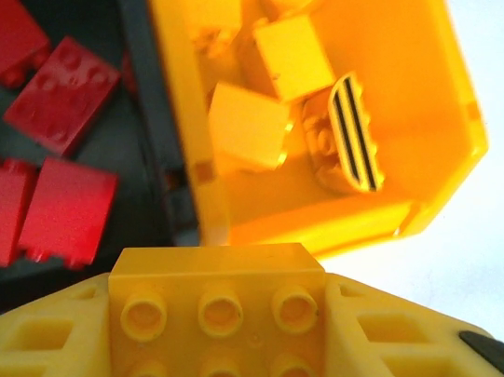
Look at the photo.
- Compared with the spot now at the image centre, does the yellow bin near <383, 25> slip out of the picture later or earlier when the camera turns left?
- Earlier.
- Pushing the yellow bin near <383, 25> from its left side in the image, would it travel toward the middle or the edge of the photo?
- The edge.
